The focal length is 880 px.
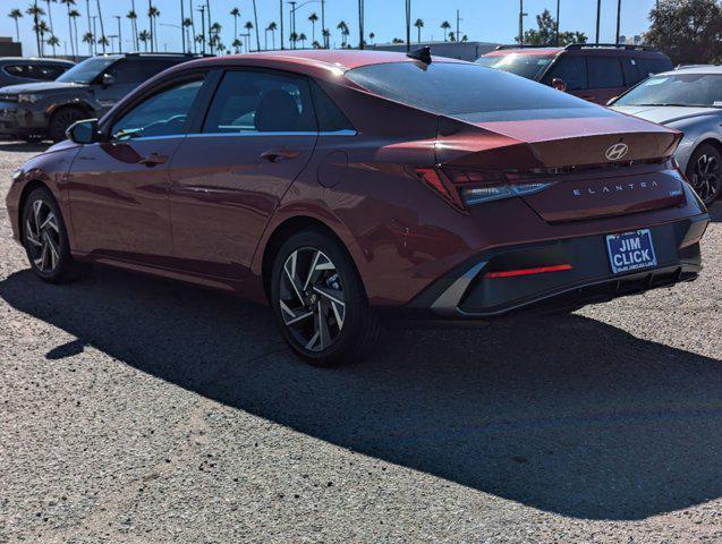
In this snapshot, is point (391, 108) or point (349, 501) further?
point (391, 108)

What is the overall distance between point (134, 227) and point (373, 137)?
208cm

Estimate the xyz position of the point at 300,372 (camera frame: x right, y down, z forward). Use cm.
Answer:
(-31, 53, 461)

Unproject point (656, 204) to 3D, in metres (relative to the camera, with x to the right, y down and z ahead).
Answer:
(1.48, -0.34, 4.41)

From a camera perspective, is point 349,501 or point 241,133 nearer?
point 349,501

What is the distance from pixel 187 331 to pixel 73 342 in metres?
0.67

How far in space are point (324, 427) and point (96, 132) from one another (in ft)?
10.5

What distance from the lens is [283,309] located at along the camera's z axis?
4.76 meters

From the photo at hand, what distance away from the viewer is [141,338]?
5.27 metres

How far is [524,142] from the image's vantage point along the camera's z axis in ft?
12.9

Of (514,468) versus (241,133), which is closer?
(514,468)

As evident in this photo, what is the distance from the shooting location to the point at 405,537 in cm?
293

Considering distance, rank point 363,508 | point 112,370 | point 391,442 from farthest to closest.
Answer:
point 112,370
point 391,442
point 363,508

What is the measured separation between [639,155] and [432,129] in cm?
109

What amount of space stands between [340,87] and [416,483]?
7.13 feet

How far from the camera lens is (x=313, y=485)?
10.9ft

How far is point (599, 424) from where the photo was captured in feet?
12.7

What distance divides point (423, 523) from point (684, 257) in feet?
7.52

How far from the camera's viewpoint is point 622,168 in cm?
432

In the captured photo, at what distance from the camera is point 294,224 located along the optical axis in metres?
4.65

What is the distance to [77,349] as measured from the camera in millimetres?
5012

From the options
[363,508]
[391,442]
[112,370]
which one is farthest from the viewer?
[112,370]

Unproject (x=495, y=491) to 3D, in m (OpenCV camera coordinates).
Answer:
(0.50, 0.81, 3.26)
